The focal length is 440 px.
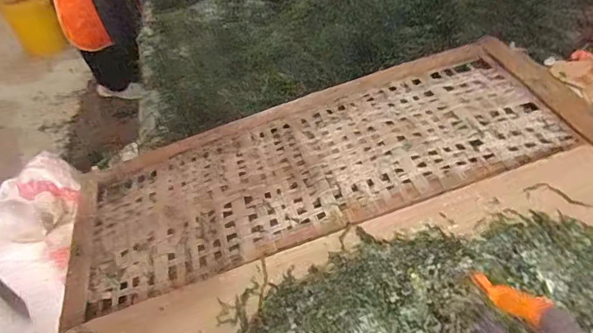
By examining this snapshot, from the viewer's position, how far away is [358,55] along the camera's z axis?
880 mm

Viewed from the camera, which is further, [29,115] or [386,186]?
[29,115]

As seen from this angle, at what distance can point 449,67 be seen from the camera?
80.2 centimetres

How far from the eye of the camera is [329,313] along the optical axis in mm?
431

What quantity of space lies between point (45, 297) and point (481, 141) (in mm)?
1433

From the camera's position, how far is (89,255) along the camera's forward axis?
681mm

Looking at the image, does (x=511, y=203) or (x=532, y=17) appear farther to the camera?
(x=532, y=17)

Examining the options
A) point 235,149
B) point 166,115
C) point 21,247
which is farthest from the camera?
point 21,247

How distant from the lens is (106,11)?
2190 millimetres

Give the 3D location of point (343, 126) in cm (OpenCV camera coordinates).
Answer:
(7.7, -6.5, 73.3)

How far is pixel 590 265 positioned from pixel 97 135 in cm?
213.4

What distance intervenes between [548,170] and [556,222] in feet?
0.26

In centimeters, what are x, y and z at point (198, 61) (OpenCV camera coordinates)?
(-24.1, -25.8, 110.4)

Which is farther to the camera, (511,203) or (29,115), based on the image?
(29,115)

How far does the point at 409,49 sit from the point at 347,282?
54.5cm

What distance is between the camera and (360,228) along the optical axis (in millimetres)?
546

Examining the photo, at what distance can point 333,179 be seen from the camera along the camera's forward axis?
63.9cm

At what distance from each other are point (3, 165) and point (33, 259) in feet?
3.51

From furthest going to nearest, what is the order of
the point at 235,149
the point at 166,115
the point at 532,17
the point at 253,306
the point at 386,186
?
the point at 166,115, the point at 532,17, the point at 235,149, the point at 386,186, the point at 253,306

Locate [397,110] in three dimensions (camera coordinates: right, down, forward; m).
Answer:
(0.166, -0.092, 0.729)

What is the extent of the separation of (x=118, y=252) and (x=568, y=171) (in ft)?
2.03

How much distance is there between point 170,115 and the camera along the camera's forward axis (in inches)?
38.78

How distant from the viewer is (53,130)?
2265mm
